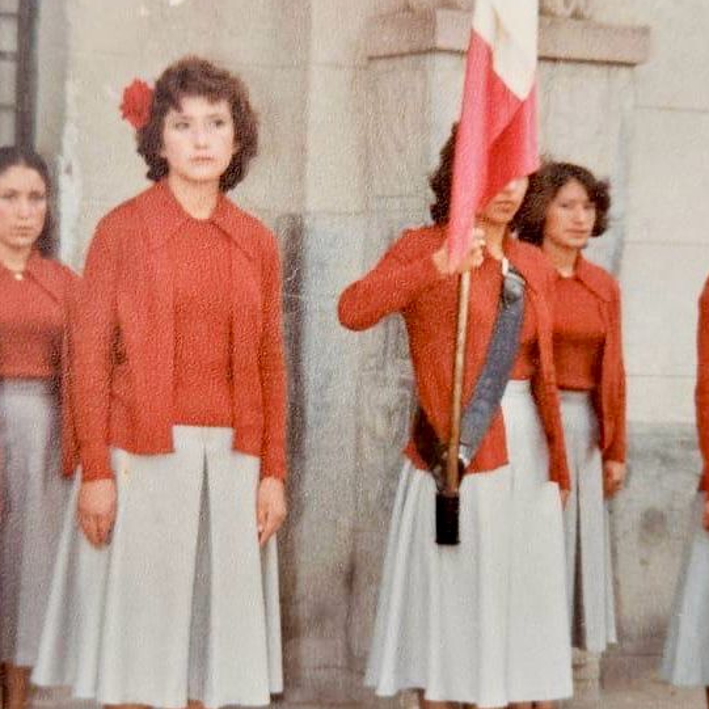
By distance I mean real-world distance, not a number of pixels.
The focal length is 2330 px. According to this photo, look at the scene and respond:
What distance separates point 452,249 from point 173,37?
2.80 meters

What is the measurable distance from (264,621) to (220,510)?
30 centimetres

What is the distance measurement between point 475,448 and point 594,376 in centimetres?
180

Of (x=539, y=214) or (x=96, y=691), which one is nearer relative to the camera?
(x=96, y=691)

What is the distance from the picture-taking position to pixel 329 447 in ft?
27.1

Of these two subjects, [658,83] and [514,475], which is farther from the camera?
[658,83]

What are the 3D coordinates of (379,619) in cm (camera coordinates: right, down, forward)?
(7, 70, 611)

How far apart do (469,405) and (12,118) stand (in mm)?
2922

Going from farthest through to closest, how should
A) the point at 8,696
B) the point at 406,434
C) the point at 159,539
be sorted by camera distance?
the point at 406,434 > the point at 8,696 > the point at 159,539

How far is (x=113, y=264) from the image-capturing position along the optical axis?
17.8ft

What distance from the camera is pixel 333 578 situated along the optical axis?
27.2 ft

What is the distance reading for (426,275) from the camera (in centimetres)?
578

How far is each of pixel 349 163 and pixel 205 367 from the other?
2980 mm

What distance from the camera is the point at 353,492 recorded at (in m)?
8.25

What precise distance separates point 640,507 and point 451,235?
11.3 feet

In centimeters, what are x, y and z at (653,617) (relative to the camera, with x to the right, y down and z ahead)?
(115, 101, 898)

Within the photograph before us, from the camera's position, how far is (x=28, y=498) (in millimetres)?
6677

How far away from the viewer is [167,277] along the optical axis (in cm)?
537

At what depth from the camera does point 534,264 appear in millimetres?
6240

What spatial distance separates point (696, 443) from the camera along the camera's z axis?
9.05 metres

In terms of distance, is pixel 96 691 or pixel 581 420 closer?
pixel 96 691

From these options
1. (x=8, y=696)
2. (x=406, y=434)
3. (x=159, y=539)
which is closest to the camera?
(x=159, y=539)

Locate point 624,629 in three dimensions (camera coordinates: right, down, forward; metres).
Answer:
(1.04, 1.06, 8.94)
